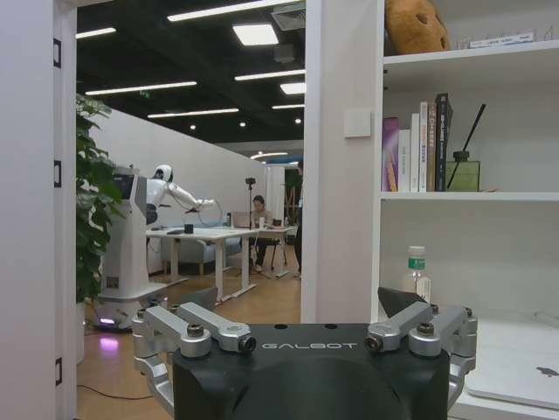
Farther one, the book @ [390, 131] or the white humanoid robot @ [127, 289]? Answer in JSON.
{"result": "white humanoid robot"}
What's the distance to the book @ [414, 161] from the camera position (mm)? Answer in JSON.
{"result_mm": 898}
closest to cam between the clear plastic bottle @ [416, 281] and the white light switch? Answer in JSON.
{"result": "clear plastic bottle"}
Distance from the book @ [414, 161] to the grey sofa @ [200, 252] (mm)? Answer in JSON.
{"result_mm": 4058}
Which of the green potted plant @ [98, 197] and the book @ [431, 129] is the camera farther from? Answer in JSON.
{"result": "green potted plant"}
